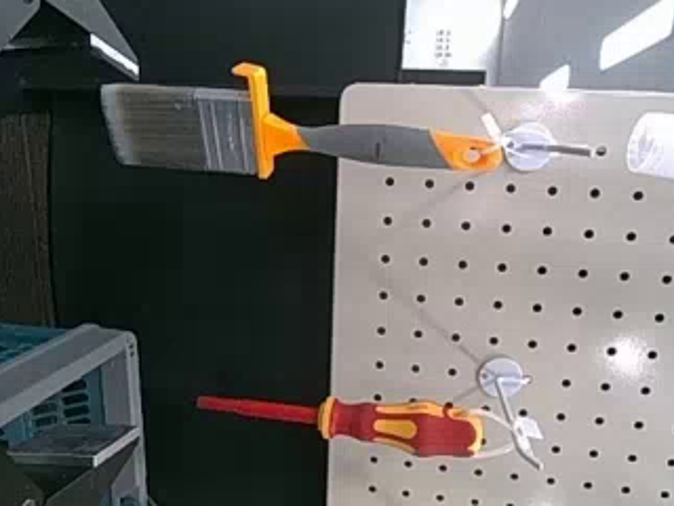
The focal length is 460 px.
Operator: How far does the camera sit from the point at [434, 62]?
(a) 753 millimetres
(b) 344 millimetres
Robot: b
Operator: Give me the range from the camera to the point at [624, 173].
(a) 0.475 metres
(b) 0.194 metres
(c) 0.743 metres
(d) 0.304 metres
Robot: d
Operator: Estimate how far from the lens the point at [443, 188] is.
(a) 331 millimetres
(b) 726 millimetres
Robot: a
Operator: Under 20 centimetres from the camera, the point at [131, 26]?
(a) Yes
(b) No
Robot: b
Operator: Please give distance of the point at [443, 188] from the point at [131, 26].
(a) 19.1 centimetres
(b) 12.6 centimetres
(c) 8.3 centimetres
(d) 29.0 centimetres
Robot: d
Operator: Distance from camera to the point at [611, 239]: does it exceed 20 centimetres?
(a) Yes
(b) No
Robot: a
